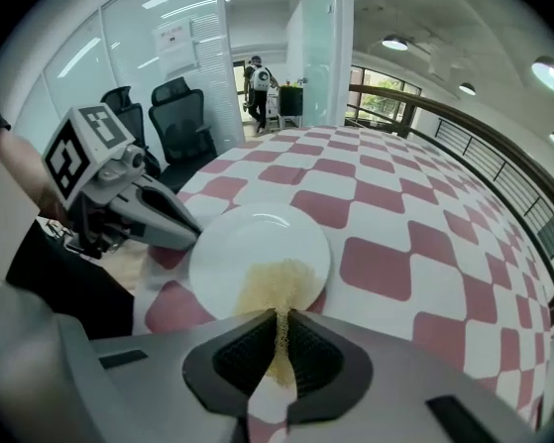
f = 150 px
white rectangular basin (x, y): No white rectangular basin in this image.
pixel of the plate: column 255, row 240
